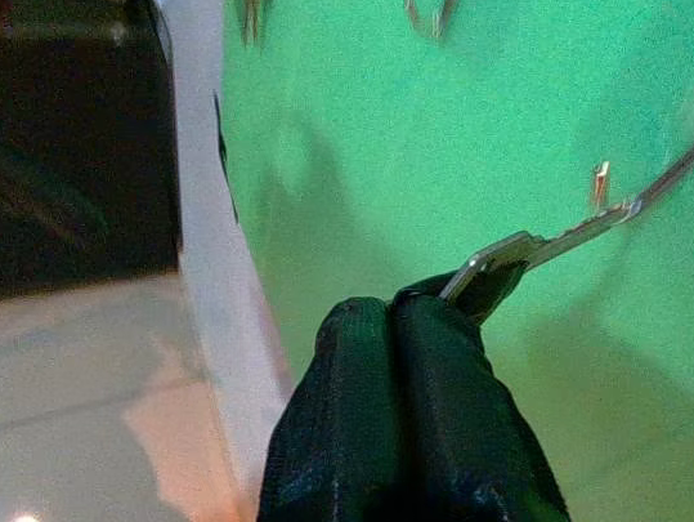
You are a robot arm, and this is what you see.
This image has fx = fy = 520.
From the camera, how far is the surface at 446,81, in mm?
170 millimeters

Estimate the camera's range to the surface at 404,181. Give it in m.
0.203 meters

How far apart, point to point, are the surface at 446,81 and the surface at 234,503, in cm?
75.8 centimeters

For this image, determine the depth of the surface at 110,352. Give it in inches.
35.4 inches

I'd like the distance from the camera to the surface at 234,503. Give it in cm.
76.8 centimeters

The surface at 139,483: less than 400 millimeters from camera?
no

